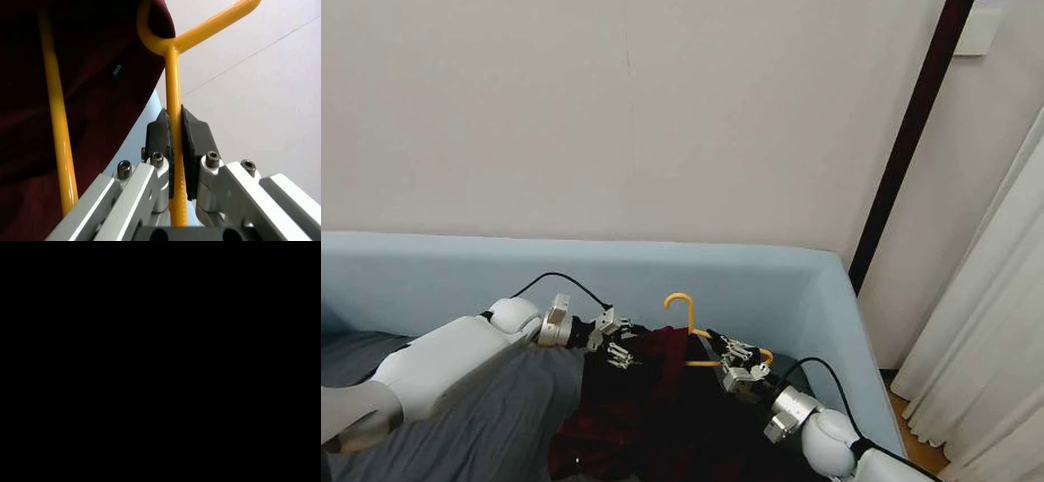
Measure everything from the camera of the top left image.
Given the spot at pixel (291, 130) and the yellow rod at (173, 80), the farther one from the lens is the spot at pixel (291, 130).
Relative to the camera, the spot at pixel (191, 90) sits at a depth of 24.2 inches.
The spot at pixel (245, 109) lies at roughly 21.9 inches from the camera.
